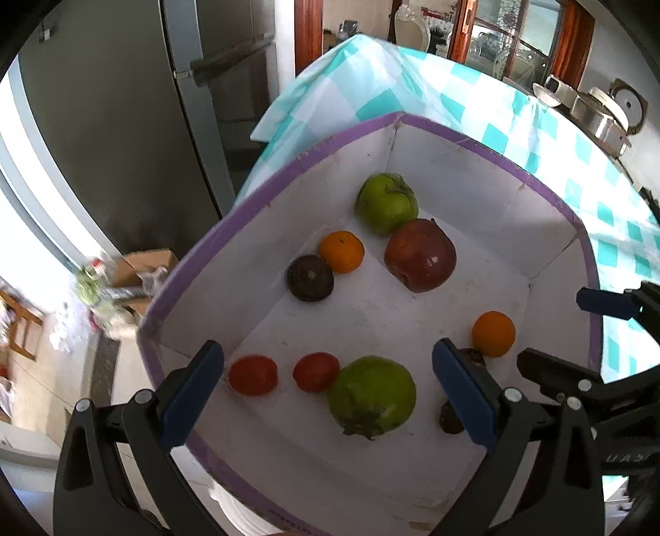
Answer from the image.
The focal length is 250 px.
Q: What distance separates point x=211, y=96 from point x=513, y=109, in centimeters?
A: I get 60.9cm.
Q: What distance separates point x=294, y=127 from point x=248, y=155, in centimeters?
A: I get 53.6cm.
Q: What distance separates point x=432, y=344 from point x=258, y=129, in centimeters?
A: I get 33.7cm.
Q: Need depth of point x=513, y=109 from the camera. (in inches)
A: It's about 12.9in away.
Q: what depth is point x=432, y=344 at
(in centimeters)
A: I'd estimate 21.7cm.
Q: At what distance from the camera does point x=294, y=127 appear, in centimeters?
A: It's about 22.1cm away.
